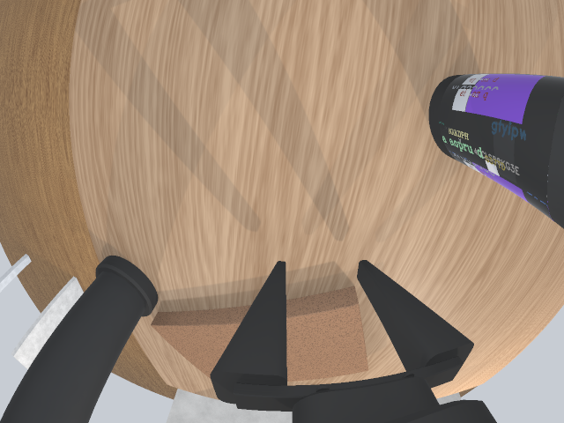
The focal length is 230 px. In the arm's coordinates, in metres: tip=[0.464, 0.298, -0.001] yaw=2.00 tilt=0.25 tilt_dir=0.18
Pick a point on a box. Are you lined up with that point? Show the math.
Box: pixel (309, 335)
Spot straight below the gripper: (321, 256)
Gap right in the image ≈ -0.002 m
Gap up in the image ≈ -0.086 m
Image right, in the arm's axes = (cos(yaw), sin(yaw)) = (cos(2.00), sin(2.00)) = (-0.416, 0.909)
Image up, in the arm's axes = (-sin(yaw), cos(yaw)) = (-0.909, -0.416)
Move = gap right × image right + gap up × image up = -0.002 × (-0.416, 0.909) + (-0.086) × (-0.909, -0.416) = (0.079, 0.034) m
Goal = tip + move = (0.464, 0.298) + (0.079, 0.034) = (0.543, 0.332) m
Distance to move = √(0.079² + 0.034²) = 0.086 m
Lined up (within 0.02 m)? 0.086 ≥ 0.02, so no
